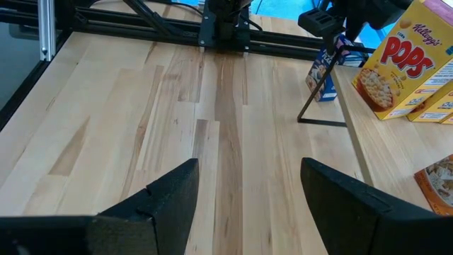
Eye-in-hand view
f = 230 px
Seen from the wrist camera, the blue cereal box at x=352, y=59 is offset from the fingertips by 21.2 centimetres right.
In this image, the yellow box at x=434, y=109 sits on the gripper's right.
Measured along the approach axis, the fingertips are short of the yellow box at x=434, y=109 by 17.7 centimetres.
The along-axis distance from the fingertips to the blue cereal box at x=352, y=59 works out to 33.9 centimetres.
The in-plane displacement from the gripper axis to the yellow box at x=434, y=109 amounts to 24.2 centimetres right and 2.3 centimetres down.
